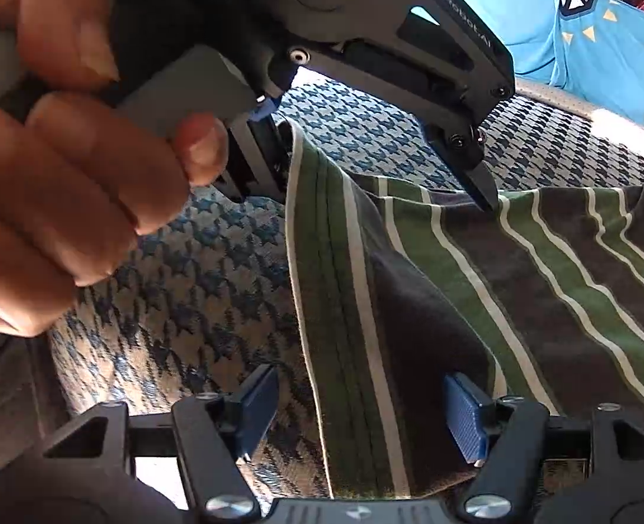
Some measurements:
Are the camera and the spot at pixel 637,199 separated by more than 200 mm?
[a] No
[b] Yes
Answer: b
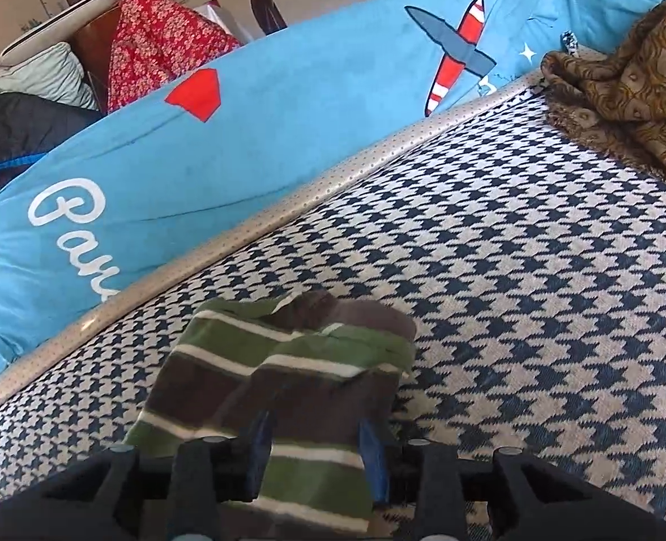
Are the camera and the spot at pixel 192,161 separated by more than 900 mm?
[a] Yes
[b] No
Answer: b
